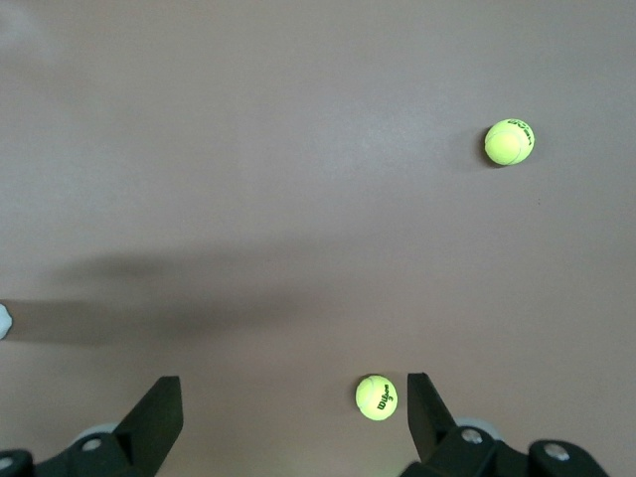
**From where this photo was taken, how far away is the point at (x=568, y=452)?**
9.4cm.

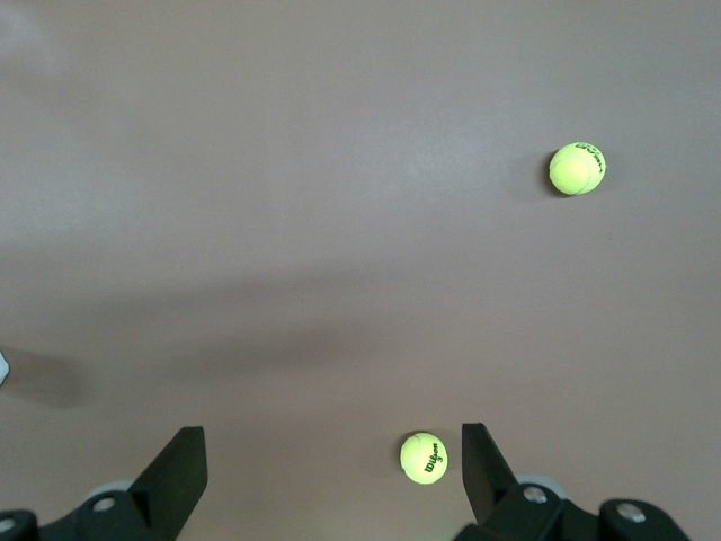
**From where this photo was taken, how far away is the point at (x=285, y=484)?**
68.0cm.

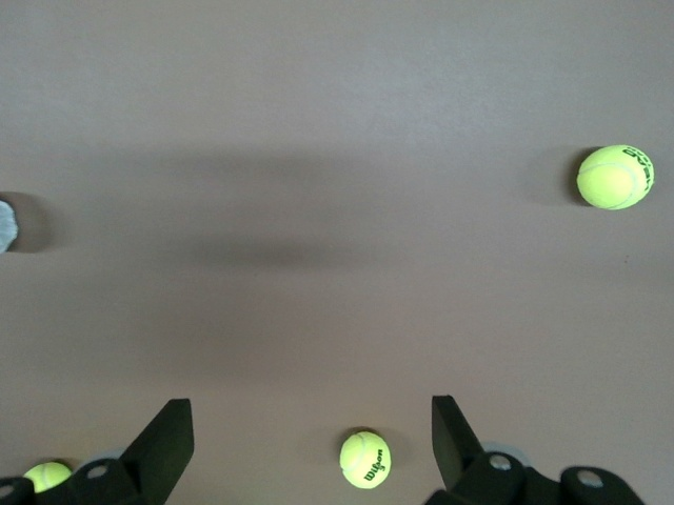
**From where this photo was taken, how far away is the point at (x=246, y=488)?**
61.1cm.

